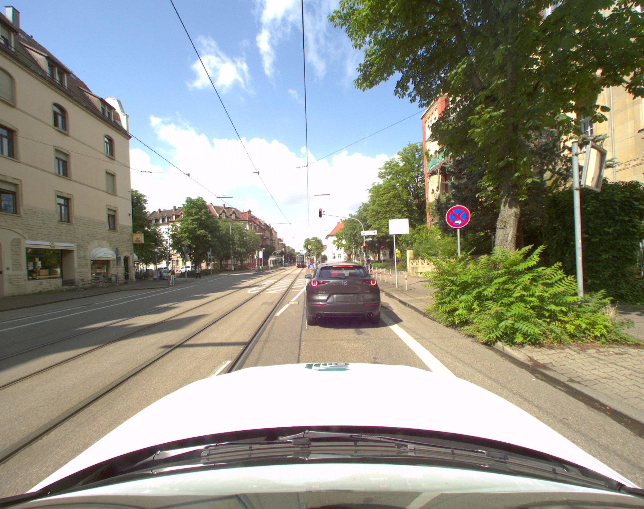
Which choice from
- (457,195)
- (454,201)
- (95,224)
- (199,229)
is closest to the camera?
(457,195)

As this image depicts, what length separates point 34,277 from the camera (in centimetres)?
1817

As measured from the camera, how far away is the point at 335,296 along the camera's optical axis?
625cm

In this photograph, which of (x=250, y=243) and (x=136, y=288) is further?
(x=250, y=243)

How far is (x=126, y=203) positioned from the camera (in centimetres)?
2818

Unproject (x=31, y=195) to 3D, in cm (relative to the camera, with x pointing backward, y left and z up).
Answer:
(-1847, 1944, 386)

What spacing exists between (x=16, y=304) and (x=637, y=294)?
24353 millimetres

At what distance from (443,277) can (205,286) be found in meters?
20.9

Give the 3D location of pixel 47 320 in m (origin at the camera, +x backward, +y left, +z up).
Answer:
(-9.54, 9.60, -2.30)

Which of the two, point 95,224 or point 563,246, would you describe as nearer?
point 563,246

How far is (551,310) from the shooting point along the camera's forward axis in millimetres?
4895

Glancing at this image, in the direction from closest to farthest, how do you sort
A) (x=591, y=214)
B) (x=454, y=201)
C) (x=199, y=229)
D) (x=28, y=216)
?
(x=591, y=214) → (x=454, y=201) → (x=28, y=216) → (x=199, y=229)

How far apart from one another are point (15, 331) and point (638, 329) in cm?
1479

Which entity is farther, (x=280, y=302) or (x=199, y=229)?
(x=199, y=229)

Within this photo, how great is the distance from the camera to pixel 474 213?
11736mm

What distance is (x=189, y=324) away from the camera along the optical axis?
7.04m

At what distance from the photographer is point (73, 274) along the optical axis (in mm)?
21362

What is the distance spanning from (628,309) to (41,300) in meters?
24.4

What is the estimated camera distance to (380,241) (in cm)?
4504

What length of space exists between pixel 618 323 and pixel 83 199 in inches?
1238

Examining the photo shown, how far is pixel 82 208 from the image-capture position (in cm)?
2261

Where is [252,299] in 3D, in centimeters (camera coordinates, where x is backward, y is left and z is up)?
(-1153, 296, -190)

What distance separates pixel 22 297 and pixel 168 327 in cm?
1760
